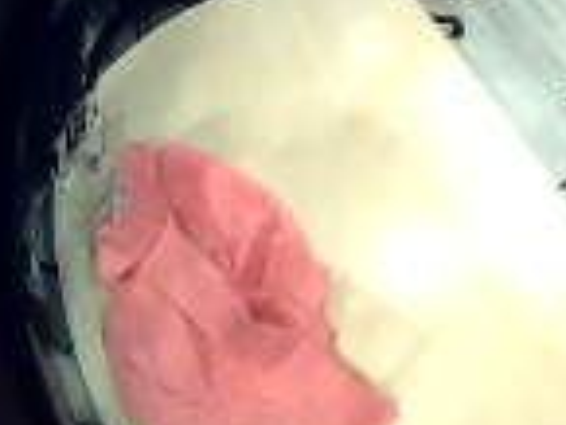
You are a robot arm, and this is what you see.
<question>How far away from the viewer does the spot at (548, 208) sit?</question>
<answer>roughly 268 millimeters</answer>
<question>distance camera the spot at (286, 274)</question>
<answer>roughly 326 millimeters</answer>
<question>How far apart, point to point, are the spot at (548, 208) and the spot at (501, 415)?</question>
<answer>roughly 270 millimeters</answer>
